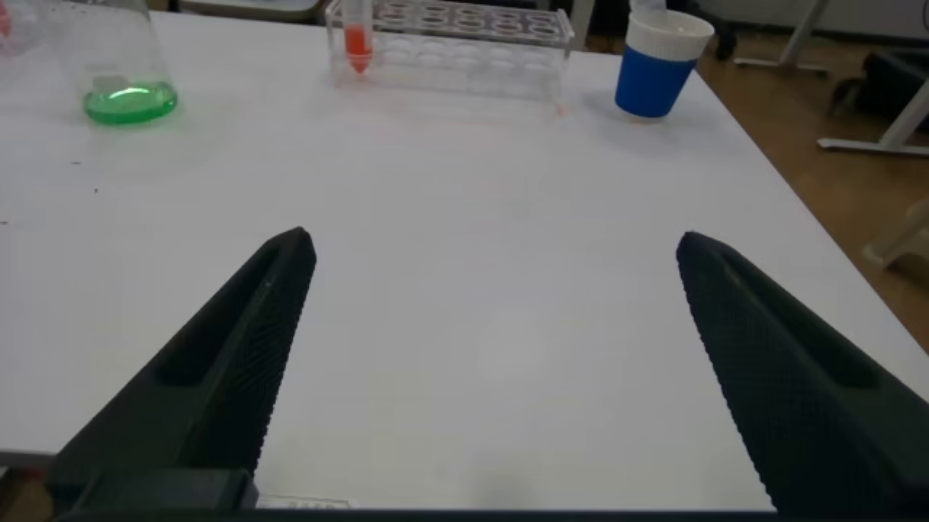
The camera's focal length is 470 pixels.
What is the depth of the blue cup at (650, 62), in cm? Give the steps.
Actual span ≈ 6.4 cm
Endpoints: (623, 57), (690, 70)
Span in the image = √((690 - 623)² + (70 - 57)²) = 68 px
Distance from the camera = focal length · actual span / span in the image = 470 · 6.4 / 68 = 44.2 cm
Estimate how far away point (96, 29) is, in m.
0.357
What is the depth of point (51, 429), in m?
0.218
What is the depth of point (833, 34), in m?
3.250
